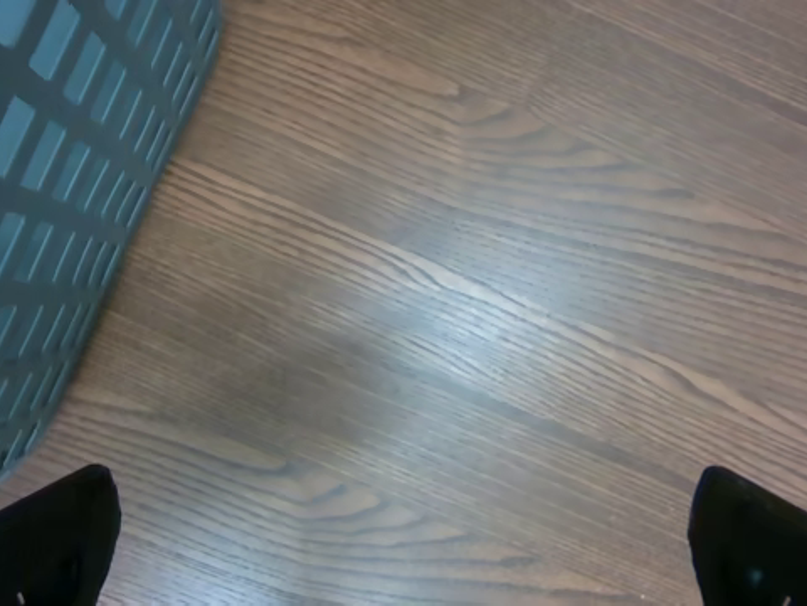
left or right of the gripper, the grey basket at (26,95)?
left
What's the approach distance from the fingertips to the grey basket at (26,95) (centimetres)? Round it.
about 12 cm
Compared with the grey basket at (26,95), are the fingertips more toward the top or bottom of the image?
bottom
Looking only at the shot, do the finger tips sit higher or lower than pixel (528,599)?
higher
